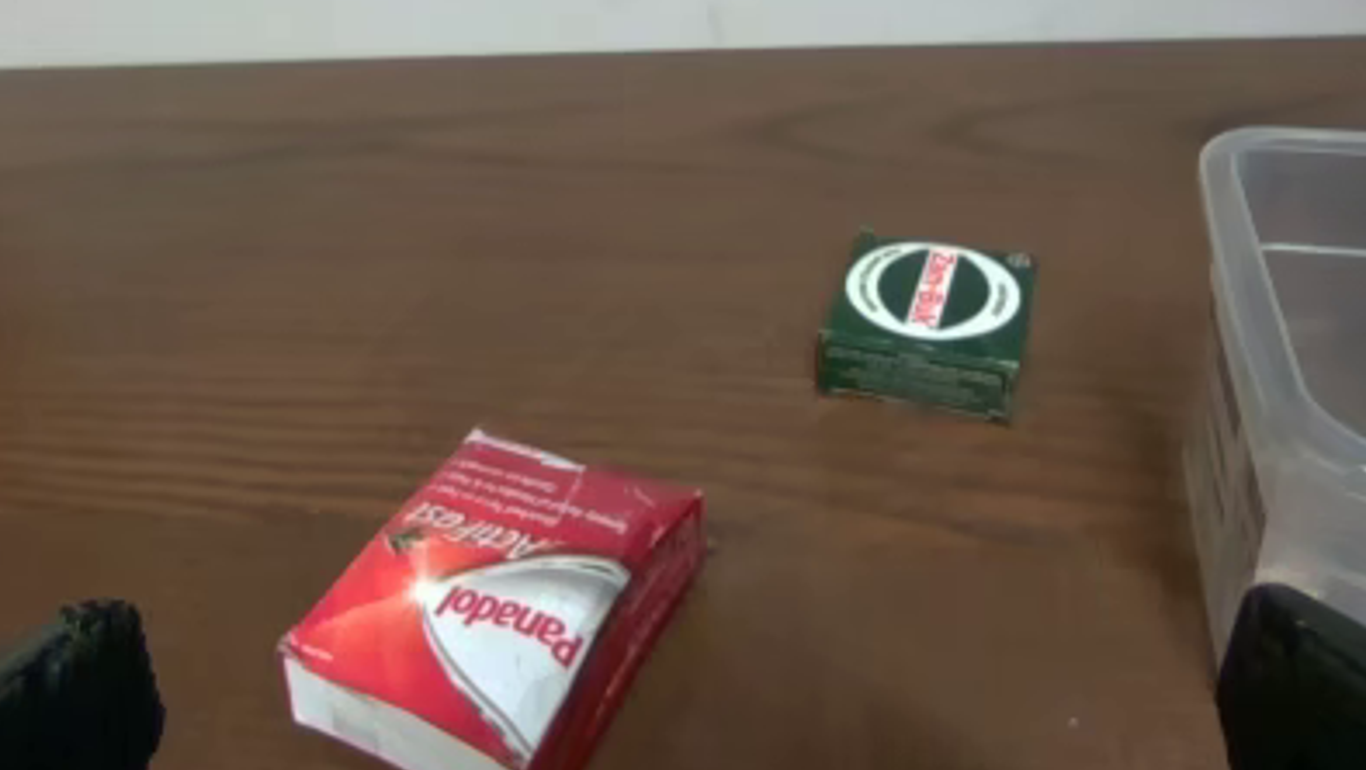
<question>Would a ruler show the red Panadol box as wider than 4.7 centimetres?</question>
<answer>yes</answer>
<question>Depth to the round label at [934, 289], please. [cm] Tell me briefly.</question>
<answer>36.9 centimetres, roughly.</answer>
<question>Can the hand, opened 9 centimetres, get around the round label at [934, 289]?</question>
<answer>yes</answer>
<question>how far is the red Panadol box at [462, 653] from the round label at [934, 289] in real life
[cm] Tell me briefly.</question>
<answer>Looks like 19.4 centimetres.</answer>
